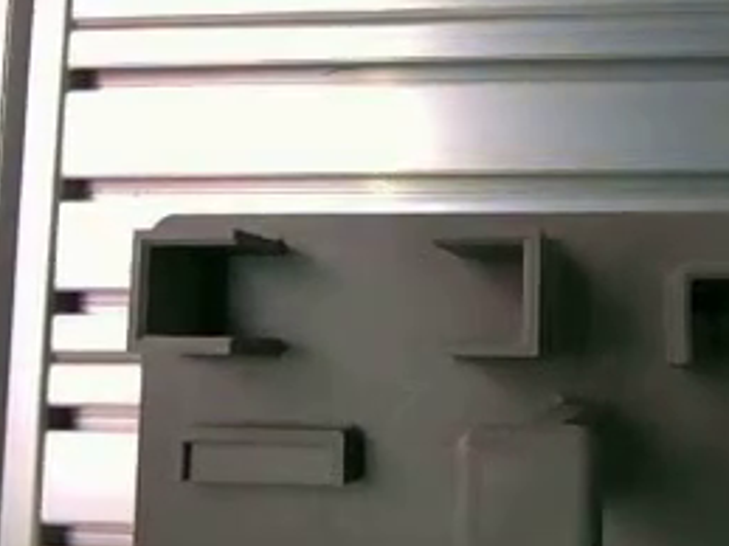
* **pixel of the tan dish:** can't see any tan dish
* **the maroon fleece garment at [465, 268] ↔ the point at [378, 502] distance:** not visible
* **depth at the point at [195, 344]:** 35.3 cm
